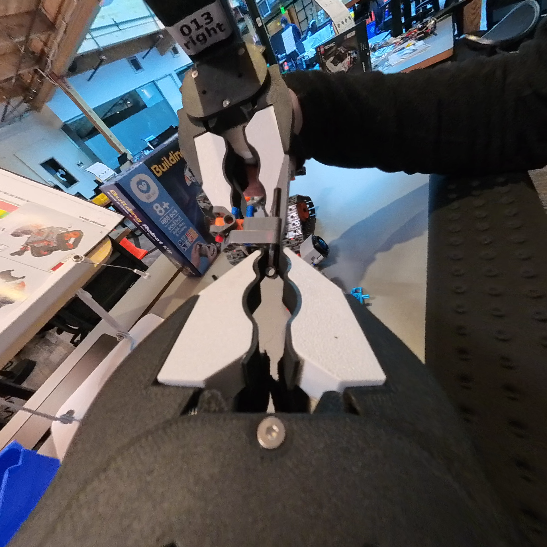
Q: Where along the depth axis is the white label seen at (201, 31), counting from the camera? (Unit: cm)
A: Approx. 16.1 cm.
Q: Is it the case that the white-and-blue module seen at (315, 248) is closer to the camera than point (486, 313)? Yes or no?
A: No.
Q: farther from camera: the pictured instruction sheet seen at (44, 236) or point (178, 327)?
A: The pictured instruction sheet seen at (44, 236).
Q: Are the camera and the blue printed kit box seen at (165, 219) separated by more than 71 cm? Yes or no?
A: No.
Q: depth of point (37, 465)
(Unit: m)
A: Approx. 0.228 m.
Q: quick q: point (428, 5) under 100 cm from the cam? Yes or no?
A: No.
